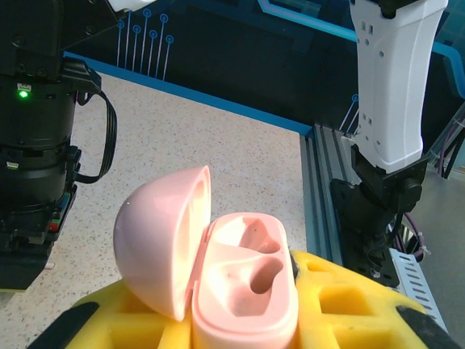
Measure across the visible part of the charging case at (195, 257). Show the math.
Real span ≈ 3.7 cm
Edges: (115, 257), (289, 257)
Span in the image = 289 - 115 = 174 px
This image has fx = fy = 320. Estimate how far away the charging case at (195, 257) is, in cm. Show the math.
Depth = focal length · real span / span in the image = 320 · 3.7 / 174 = 6.8 cm
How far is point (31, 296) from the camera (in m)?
0.28
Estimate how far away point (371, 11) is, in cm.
25.8
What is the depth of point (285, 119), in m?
0.74
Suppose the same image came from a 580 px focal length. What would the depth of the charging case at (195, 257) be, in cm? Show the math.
Depth = focal length · real span / span in the image = 580 · 3.7 / 174 = 12.3 cm
